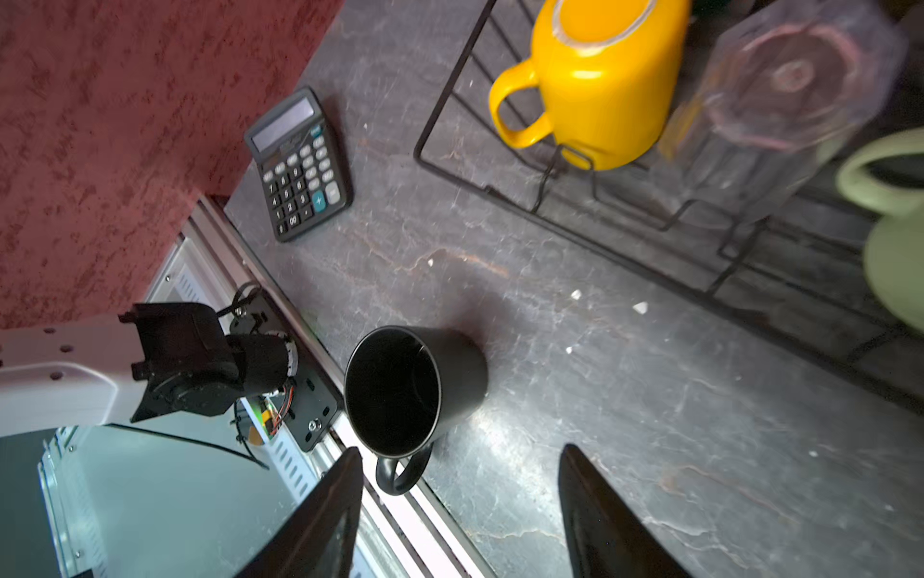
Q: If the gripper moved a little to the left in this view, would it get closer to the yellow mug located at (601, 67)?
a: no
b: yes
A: a
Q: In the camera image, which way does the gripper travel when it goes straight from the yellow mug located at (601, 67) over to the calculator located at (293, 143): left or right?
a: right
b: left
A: b
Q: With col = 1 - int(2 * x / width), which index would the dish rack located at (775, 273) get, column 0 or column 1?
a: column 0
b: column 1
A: a
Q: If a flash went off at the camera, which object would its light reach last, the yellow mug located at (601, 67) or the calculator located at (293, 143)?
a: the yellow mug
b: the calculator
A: b
